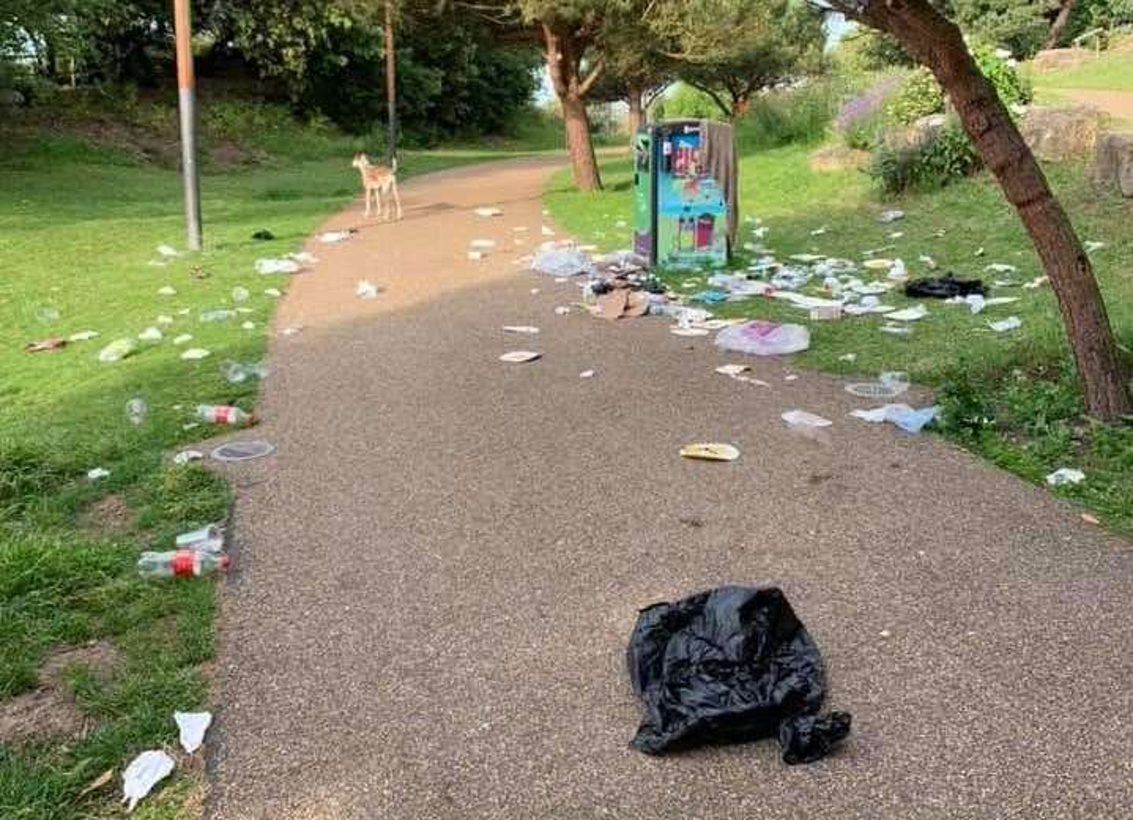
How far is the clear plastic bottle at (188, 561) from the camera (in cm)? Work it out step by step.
Edges: (137, 565), (228, 560)
Physical size ≈ 36.9 cm
Size in the image = √((228 − 137)² + (565 − 560)²) = 91 px
Focal length ≈ 1060 px
Depth = focal length × physical size ÷ size in the image = 1060 × 36.9 ÷ 91 = 429.8 cm
